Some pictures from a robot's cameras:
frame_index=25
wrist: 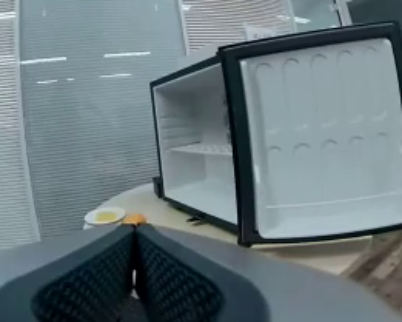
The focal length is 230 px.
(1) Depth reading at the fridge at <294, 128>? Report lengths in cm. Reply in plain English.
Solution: From where the picture was taken, the fridge at <294, 128> is about 50.0cm away.
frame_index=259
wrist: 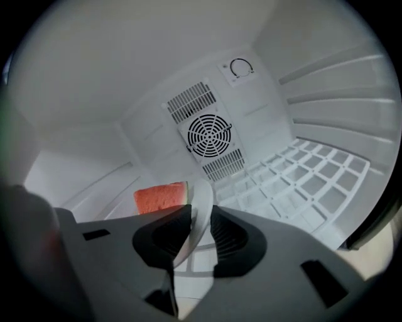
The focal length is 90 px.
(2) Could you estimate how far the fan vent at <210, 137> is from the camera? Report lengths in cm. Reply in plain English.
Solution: In camera coordinates, the fan vent at <210, 137> has a depth of 17.1cm.
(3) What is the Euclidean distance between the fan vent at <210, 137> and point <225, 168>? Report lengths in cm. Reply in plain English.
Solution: As the crow flies, the fan vent at <210, 137> to point <225, 168> is 8.1cm.
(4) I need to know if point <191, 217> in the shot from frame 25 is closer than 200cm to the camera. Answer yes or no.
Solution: Yes
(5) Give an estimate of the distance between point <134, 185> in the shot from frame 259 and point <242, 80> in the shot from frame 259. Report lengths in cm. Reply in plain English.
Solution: Point <134, 185> in the shot from frame 259 and point <242, 80> in the shot from frame 259 are 30.1cm apart.
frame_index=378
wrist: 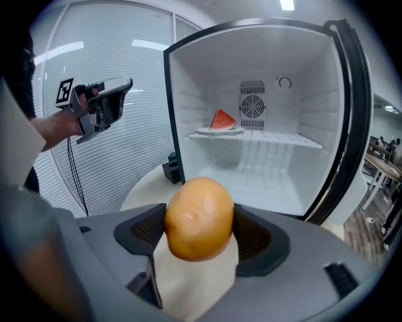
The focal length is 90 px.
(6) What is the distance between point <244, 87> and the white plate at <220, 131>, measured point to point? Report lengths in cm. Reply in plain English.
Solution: Measured in 3D, the distance from point <244, 87> to the white plate at <220, 131> is 23.7cm.
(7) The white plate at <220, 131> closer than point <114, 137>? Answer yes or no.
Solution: Yes
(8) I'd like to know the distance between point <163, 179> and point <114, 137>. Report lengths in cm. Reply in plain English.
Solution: A straight line from point <163, 179> to point <114, 137> would be 49.8cm long.
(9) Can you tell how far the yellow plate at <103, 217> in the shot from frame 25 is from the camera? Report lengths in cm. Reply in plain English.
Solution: The yellow plate at <103, 217> in the shot from frame 25 is at a depth of 76.5cm.
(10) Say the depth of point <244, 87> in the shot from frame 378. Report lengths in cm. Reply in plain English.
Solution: Relative to the camera, point <244, 87> in the shot from frame 378 sits at a depth of 28.7cm.
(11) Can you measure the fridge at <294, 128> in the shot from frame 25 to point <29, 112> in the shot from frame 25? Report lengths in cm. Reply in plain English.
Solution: A straight line from the fridge at <294, 128> in the shot from frame 25 to point <29, 112> in the shot from frame 25 would be 134.3cm long.
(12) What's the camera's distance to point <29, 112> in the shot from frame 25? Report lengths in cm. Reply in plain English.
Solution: Point <29, 112> in the shot from frame 25 lies at roughly 109.4cm from the camera.
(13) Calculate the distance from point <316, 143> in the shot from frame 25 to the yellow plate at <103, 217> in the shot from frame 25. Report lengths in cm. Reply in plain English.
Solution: The Euclidean distance from point <316, 143> in the shot from frame 25 to the yellow plate at <103, 217> in the shot from frame 25 measures 67.7cm.
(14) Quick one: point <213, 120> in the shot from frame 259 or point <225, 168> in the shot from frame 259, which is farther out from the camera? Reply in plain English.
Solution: When point <225, 168> in the shot from frame 259 and point <213, 120> in the shot from frame 259 are compared by camera distance, the farther is point <225, 168> in the shot from frame 259.
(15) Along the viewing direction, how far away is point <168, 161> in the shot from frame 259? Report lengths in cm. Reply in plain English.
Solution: Point <168, 161> in the shot from frame 259 sits 20.3cm from the camera.
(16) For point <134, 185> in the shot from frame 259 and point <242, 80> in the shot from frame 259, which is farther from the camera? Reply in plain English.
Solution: Checking point <134, 185> in the shot from frame 259 against point <242, 80> in the shot from frame 259, the farther from the camera turns out to be point <134, 185> in the shot from frame 259.
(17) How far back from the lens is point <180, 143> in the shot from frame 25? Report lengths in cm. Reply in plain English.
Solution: The range from the camera to point <180, 143> in the shot from frame 25 is 91.3cm.
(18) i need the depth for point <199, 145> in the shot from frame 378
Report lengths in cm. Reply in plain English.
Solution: Looking through the camera, point <199, 145> in the shot from frame 378 is about 34.5cm away.
